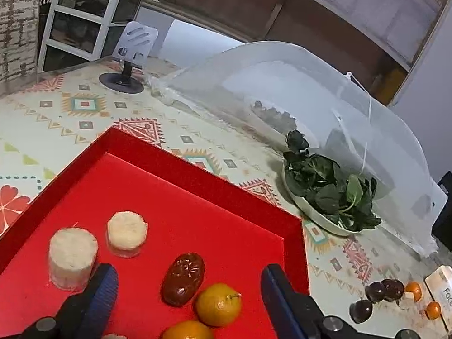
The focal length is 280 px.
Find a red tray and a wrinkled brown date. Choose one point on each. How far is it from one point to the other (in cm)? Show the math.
Red tray: at (192, 209), depth: about 28.6 cm
Wrinkled brown date: at (184, 276), depth: about 19.4 cm
Offset across the image: about 4.4 cm
Depth offset = 28.6 - 19.4 = 9.2 cm
Straight-line distance = sqrt(offset across the image^2 + depth offset^2) = sqrt(4.4^2 + 9.2^2) = 10.2 cm
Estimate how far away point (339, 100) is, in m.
0.51
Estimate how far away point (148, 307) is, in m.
0.19
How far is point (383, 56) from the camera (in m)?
1.15
